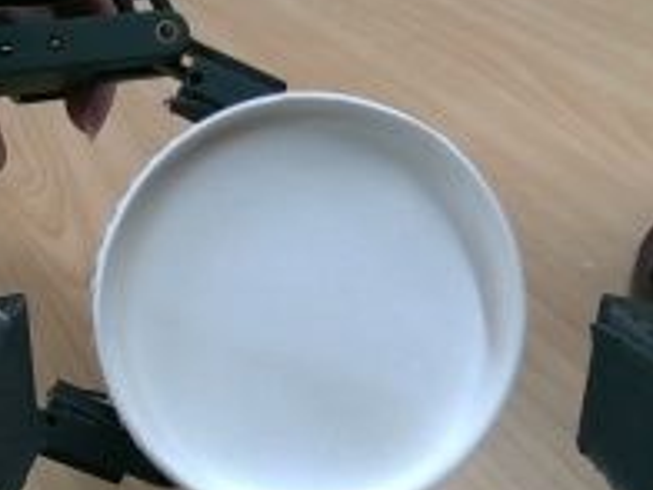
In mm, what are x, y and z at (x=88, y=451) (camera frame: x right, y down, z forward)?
(-49, 42, 141)

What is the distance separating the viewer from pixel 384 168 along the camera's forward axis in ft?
0.335

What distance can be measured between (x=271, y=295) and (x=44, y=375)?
169 millimetres

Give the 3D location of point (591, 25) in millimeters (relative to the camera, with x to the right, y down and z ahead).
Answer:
(132, -111, 391)

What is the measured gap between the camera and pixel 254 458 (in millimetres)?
98

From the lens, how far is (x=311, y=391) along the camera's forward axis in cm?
10.1

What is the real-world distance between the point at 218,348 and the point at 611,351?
5.0cm

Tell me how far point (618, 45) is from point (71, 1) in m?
0.296

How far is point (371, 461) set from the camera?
10.0cm

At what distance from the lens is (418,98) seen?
35.3 centimetres

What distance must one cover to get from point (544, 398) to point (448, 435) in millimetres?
126

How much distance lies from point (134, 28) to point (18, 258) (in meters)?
0.177

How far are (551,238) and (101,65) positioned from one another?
7.11 inches

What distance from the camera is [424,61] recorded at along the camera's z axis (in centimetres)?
38.1

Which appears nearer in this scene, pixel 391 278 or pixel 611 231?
pixel 391 278

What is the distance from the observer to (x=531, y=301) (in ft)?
0.827

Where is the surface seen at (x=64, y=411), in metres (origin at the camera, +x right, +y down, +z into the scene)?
(-0.053, 0.034, 0.141)

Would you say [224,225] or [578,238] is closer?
[224,225]

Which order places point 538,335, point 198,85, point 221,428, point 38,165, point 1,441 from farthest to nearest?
point 38,165, point 538,335, point 198,85, point 221,428, point 1,441

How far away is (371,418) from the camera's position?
0.101 meters

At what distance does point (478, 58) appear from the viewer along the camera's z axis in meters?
0.377

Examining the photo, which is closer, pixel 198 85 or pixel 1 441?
pixel 1 441

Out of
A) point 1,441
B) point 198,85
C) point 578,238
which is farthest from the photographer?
point 578,238
